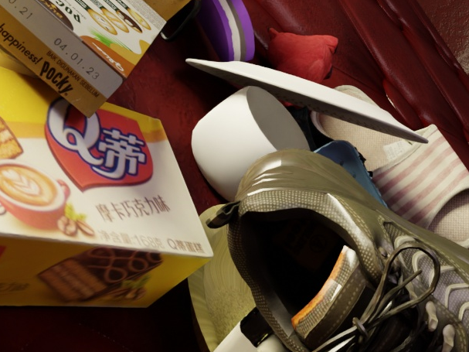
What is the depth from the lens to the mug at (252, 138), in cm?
63.3
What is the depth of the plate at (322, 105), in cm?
68.1
